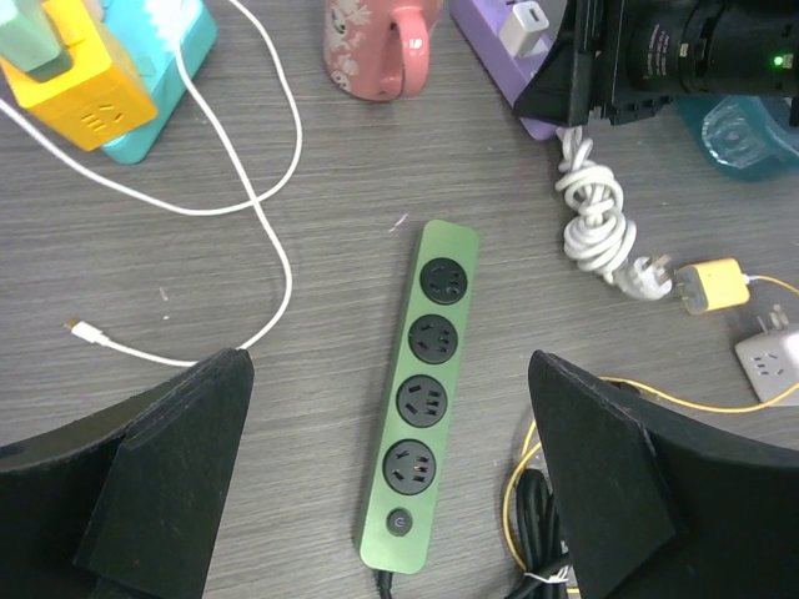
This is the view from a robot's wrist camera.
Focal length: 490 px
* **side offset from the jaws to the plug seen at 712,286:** Right by 0.267 m.
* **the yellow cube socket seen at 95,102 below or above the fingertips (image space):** Above.
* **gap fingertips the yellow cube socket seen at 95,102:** 0.283 m.
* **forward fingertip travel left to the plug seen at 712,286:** 0.188 m.
